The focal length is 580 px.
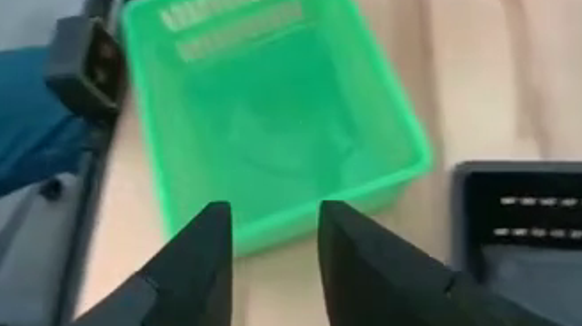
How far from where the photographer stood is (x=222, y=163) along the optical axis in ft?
1.003

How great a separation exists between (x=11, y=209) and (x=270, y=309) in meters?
1.075

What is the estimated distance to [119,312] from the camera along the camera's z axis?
64mm

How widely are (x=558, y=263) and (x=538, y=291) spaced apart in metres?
0.015

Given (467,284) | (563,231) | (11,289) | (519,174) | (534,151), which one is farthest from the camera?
(11,289)

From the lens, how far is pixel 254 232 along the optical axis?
0.229 m

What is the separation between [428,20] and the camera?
322mm

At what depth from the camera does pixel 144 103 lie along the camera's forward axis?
26.5 centimetres

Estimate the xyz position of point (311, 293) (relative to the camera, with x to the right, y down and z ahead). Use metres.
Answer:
(0.008, 0.058, 0.267)

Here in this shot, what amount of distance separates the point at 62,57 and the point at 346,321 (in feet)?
0.842

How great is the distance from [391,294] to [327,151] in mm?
224

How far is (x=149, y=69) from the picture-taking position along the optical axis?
28.6 centimetres

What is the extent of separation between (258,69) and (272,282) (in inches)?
4.83

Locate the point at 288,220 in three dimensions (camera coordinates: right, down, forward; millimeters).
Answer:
(-2, 22, 228)

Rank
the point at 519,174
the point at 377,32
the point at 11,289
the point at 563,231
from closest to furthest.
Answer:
the point at 519,174 → the point at 563,231 → the point at 377,32 → the point at 11,289

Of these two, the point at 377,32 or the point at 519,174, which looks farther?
the point at 377,32

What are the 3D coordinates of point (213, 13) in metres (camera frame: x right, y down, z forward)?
(-0.043, -0.084, 0.315)

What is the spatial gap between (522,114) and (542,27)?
2.08 inches

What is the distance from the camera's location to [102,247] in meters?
0.300

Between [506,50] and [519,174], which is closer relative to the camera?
[519,174]

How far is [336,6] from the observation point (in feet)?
0.941

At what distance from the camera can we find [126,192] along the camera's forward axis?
312 mm

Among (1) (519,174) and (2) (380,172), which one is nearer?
(1) (519,174)
